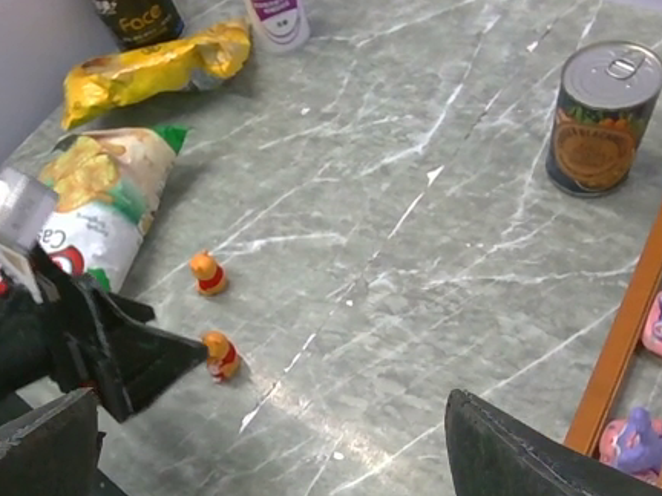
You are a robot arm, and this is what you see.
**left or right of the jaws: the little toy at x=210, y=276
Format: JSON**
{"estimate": "left"}

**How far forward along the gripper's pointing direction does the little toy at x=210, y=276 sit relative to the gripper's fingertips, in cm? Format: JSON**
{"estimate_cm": 32.0}

